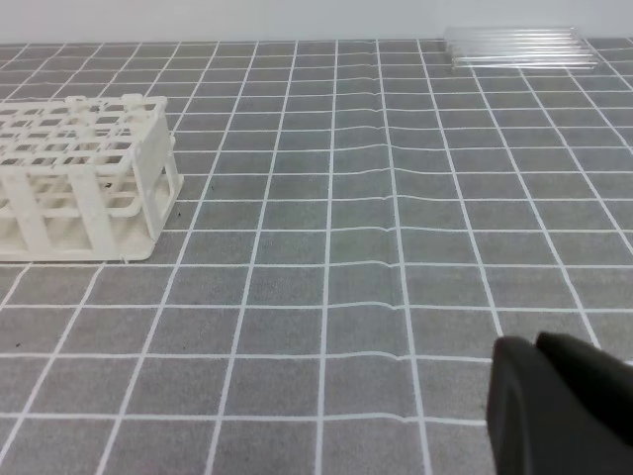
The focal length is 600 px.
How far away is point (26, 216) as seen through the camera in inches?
14.34

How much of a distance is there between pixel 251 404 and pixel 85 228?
18.1 centimetres

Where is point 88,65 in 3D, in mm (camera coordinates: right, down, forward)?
(-244, -212, 680)

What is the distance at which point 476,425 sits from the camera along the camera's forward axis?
271 mm

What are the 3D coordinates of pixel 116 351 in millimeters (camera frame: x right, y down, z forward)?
(-100, 51, 318)

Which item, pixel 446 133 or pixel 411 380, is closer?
pixel 411 380

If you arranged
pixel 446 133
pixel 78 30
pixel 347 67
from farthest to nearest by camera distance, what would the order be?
pixel 78 30
pixel 347 67
pixel 446 133

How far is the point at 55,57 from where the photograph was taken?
708 millimetres

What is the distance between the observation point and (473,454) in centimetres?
26.0

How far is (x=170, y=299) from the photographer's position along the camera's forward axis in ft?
1.147

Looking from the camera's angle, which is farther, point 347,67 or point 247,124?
point 347,67

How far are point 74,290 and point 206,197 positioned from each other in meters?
0.121

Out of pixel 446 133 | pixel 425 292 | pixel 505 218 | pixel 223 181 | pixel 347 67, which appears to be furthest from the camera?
pixel 347 67

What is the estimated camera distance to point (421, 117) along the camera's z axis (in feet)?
1.771

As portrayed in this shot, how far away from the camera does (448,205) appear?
0.420 meters

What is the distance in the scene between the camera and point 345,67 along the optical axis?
64.7 cm

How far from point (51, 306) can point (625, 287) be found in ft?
1.074

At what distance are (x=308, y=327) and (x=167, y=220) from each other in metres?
0.148

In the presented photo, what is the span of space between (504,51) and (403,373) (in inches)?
18.88

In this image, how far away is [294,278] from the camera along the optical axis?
361mm

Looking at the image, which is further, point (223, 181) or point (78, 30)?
point (78, 30)

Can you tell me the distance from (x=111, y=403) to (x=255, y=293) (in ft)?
0.330

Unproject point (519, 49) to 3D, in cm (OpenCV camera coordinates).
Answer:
(23.1, -22.1, 65.6)
